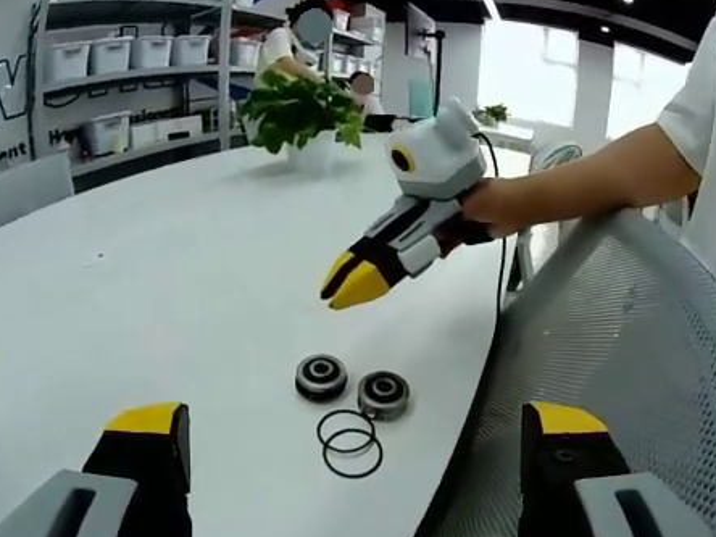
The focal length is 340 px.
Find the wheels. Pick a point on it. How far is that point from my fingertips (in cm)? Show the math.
Where the fingertips would meet: pixel (378, 413), depth ≈ 11.6 cm
Wheels: pixel (323, 376), depth ≈ 26.7 cm
Forward = object depth - fingertip depth = 26.7 - 11.6 = 15.1 cm
Right of the fingertips ≈ -4.1 cm
Down from the fingertips ≈ 4.3 cm
Straight-line distance = sqrt(forward^2 + right^2 + down^2) = sqrt(15.1^2 + (-4.1)^2 + 4.3^2) = 16.2 cm
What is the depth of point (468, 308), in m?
0.40
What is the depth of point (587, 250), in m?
0.30
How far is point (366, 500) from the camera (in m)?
0.19
